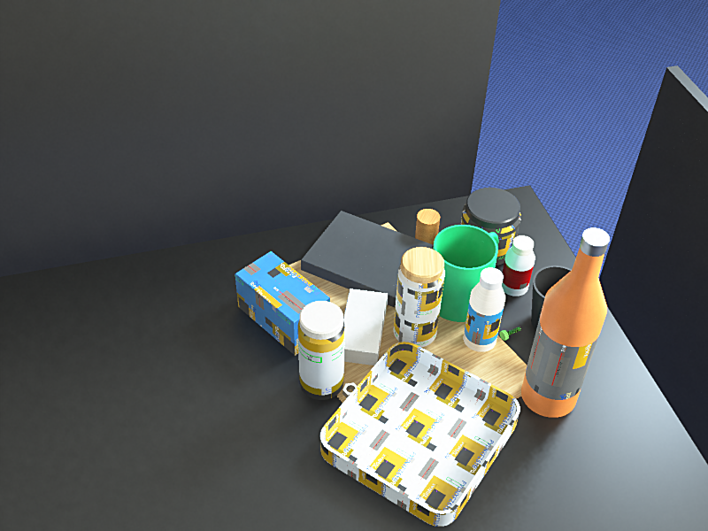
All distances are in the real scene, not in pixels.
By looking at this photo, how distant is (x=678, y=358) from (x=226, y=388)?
2.712 feet

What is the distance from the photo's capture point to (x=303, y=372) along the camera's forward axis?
1.180m

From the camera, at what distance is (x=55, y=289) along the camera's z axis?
134.4 centimetres

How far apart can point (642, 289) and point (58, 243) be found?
1088 millimetres

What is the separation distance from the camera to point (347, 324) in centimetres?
127.0

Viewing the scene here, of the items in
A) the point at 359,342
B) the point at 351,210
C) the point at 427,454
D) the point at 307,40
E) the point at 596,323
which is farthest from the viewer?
the point at 351,210

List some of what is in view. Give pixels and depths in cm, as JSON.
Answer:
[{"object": "jar", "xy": [321, 350], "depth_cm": 112.9}, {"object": "tray", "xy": [420, 432], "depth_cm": 117.6}, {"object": "box", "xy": [364, 326], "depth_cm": 126.8}]

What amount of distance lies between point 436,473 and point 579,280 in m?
0.307

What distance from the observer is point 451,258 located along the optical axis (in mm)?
1345

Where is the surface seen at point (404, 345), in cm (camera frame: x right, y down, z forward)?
(7.0, 11.2, 124.7)

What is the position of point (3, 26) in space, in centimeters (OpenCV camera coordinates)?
(-52.7, -36.0, 133.8)

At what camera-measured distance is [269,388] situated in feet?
4.022

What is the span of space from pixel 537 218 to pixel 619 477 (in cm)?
49.0

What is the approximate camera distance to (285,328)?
124.3 centimetres

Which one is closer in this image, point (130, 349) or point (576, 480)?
point (576, 480)

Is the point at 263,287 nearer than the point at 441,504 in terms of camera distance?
No

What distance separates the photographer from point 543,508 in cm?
110.7

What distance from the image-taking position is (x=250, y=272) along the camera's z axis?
127.7 cm
